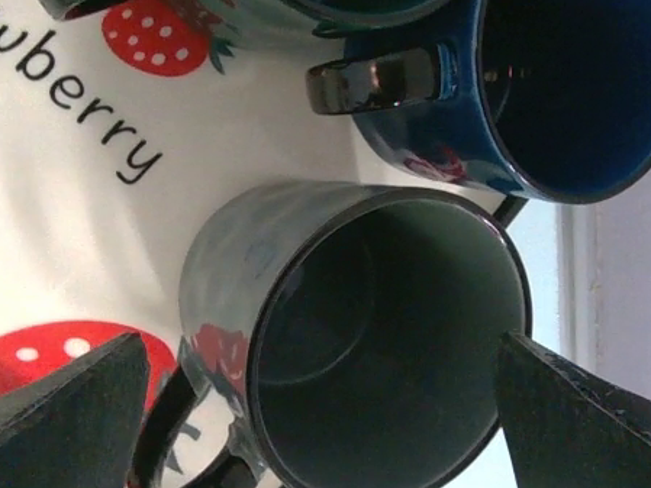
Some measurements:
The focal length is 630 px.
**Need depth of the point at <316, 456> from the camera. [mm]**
183mm

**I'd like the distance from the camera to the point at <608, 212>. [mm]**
370mm

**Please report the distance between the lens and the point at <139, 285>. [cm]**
22.0cm

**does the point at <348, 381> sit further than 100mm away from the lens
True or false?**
True

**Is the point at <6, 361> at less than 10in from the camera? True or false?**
True

